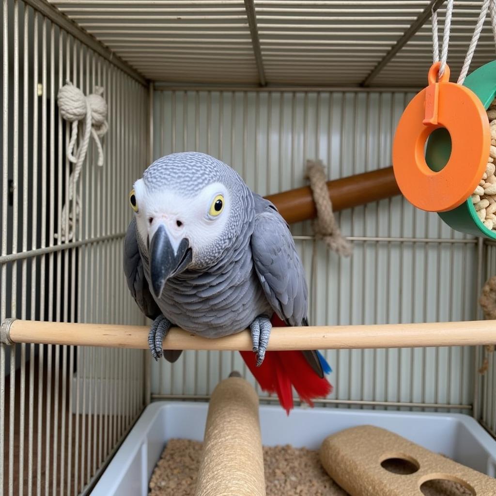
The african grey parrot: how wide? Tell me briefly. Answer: Somewhere near 15.8 centimeters.
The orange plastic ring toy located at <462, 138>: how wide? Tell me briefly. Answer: Somewhere near 8.2 centimeters.
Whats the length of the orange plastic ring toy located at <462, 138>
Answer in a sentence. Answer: I'd guess 12.5 centimeters.
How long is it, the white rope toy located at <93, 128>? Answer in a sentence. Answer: I'd put the white rope toy located at <93, 128> at 18.2 centimeters.
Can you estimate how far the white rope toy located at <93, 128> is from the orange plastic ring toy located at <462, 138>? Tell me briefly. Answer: 46.8 centimeters or so.
